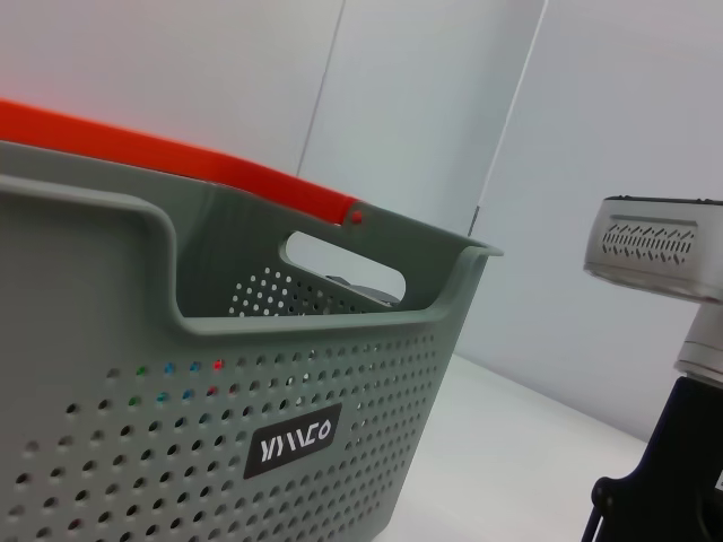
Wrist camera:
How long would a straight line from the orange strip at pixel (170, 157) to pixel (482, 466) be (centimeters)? Around 36.6 centimeters.
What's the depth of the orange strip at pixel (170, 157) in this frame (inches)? 19.7 inches, roughly.
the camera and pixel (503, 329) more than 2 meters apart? no
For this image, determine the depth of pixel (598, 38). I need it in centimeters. Approximately 86.6 centimeters.
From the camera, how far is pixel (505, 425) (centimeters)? I'd estimate 73.0 centimeters.
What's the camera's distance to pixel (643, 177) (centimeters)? Maybe 84.6 centimeters.
